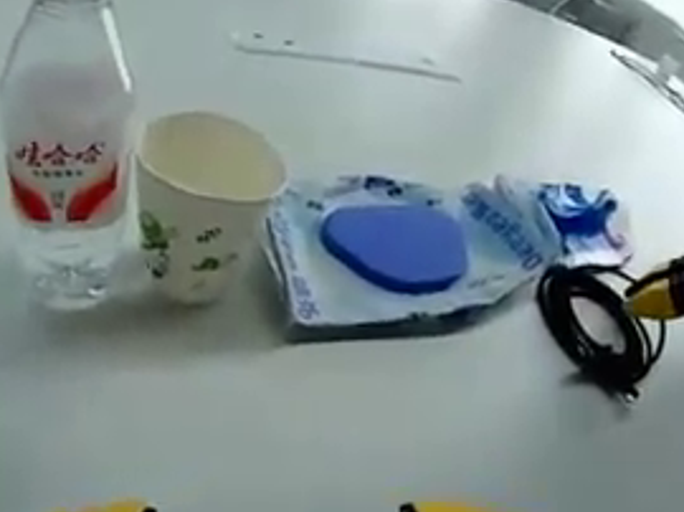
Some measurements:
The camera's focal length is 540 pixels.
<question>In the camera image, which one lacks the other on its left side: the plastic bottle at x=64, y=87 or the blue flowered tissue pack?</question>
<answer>the plastic bottle</answer>
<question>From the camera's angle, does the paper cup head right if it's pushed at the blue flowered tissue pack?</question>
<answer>yes</answer>
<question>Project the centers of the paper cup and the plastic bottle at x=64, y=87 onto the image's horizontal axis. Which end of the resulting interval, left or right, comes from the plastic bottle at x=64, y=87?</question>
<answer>left</answer>
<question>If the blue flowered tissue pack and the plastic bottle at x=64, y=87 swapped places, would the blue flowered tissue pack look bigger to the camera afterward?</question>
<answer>yes</answer>
